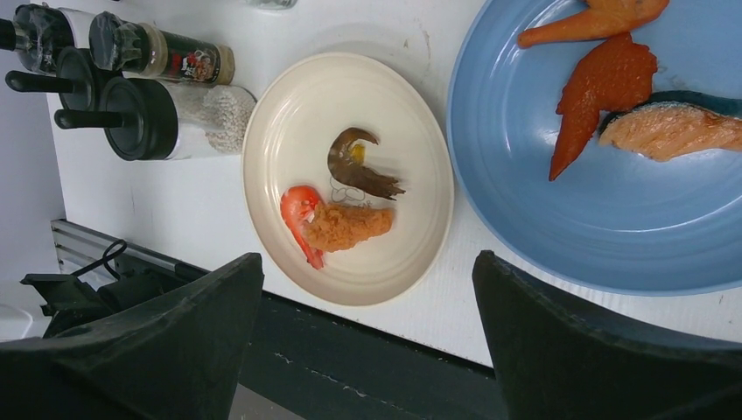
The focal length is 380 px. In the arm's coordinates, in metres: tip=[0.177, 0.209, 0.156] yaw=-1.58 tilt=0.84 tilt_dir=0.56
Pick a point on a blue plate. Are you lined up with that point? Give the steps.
Blue plate: pixel (626, 227)
Spot straight below the gripper: (473, 202)
Error right in the picture ≈ 0.092 m
Error up in the picture ≈ -0.006 m
Picture right, in the arm's axes = (cos(yaw), sin(yaw)) = (cos(-1.58), sin(-1.58)) = (-0.009, -1.000)
Picture up, in the arm's axes = (-sin(yaw), cos(yaw)) = (1.000, -0.009)
Move = error right * picture right + error up * picture up = 0.092 * (-0.009, -1.000) + (-0.006) * (1.000, -0.009) = (-0.007, -0.092) m
Target = tip + move = (0.177, 0.209) + (-0.007, -0.092) = (0.170, 0.117) m
Distance to move = sqrt((-0.007)^2 + (-0.092)^2) = 0.092 m
Lined up (within 0.02 m)? 0.092 >= 0.02, so no
